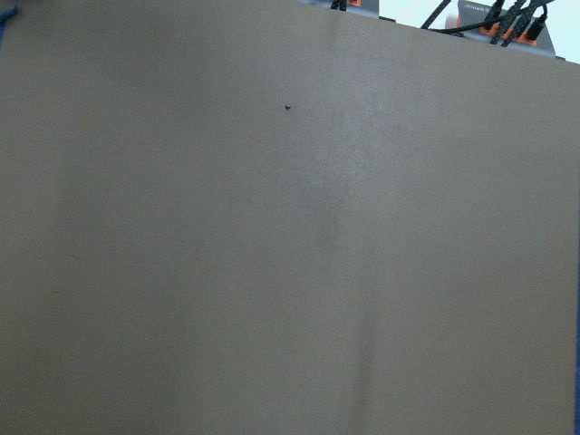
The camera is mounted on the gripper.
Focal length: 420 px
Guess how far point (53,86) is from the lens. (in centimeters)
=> 25.8 centimeters
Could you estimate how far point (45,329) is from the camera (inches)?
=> 9.1 inches
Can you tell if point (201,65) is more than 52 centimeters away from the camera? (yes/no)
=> no
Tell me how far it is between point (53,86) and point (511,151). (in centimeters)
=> 30.4 centimeters
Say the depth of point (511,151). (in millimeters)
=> 292 millimeters
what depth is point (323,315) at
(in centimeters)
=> 25.2 centimeters
